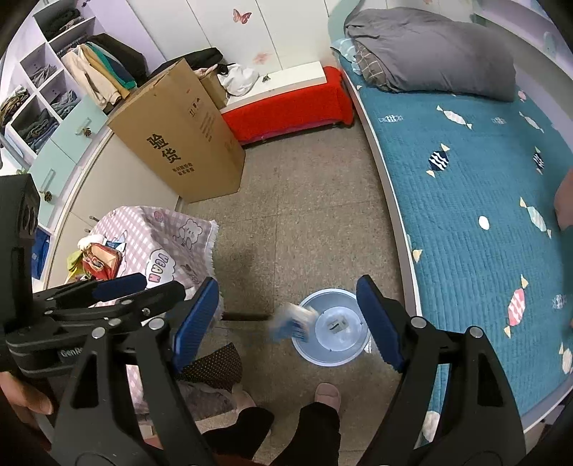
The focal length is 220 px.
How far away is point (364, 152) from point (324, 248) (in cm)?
63.7

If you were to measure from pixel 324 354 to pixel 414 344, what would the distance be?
2.466 feet

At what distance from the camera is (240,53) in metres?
1.172

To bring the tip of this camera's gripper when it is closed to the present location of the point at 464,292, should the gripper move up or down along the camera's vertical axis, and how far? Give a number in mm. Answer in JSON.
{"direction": "down", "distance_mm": 133}

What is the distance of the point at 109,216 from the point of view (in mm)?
492

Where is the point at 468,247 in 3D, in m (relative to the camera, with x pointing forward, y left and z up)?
(0.419, -0.460, -0.068)

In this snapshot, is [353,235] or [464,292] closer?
[464,292]

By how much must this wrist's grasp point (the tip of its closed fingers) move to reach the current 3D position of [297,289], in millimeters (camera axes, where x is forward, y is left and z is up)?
(830, -39, -270)

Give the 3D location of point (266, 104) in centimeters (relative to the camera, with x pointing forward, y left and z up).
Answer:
(119.1, 12.9, 69.5)

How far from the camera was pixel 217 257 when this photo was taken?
3.845ft

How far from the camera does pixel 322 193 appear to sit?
1.169 meters

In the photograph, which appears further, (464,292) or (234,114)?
(234,114)

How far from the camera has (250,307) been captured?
978mm

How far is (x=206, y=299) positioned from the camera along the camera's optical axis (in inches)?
3.80

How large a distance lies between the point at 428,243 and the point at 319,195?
748 mm

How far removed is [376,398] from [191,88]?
5.490 ft

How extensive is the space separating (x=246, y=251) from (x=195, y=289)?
0.757 meters

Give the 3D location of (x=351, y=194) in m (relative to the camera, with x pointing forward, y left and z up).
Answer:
(1.111, -0.327, 0.138)

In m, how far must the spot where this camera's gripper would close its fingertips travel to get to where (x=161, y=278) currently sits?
0.306

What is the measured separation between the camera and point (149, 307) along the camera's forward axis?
0.347 ft

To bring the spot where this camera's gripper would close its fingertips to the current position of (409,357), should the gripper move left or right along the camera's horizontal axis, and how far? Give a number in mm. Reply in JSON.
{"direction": "right", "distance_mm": 39}

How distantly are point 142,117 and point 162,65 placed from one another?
0.608 meters

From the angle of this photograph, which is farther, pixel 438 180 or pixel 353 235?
pixel 353 235

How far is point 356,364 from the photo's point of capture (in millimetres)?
719

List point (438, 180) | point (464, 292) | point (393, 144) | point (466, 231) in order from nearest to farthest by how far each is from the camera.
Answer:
1. point (464, 292)
2. point (466, 231)
3. point (438, 180)
4. point (393, 144)

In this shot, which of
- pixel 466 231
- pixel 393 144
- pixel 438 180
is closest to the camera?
pixel 466 231

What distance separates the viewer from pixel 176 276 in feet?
1.175
